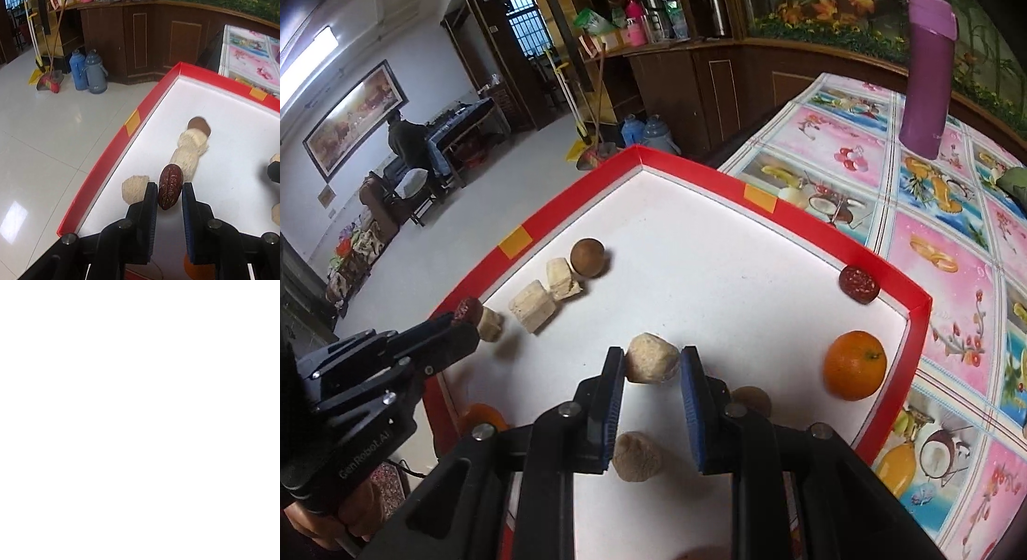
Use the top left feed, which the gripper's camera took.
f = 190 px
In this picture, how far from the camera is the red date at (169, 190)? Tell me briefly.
The depth is 0.12 m.
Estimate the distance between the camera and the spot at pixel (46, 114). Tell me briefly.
It's 1.44 m away.
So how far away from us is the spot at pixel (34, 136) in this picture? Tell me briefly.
That's 1.29 m.
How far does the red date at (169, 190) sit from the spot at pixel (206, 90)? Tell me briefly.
The distance is about 0.19 m.
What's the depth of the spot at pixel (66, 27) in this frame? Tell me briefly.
Close to 1.52 m.
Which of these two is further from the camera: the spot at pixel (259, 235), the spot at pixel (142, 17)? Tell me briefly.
The spot at pixel (142, 17), I'd say.
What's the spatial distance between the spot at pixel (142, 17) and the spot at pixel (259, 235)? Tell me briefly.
approx 1.44 m
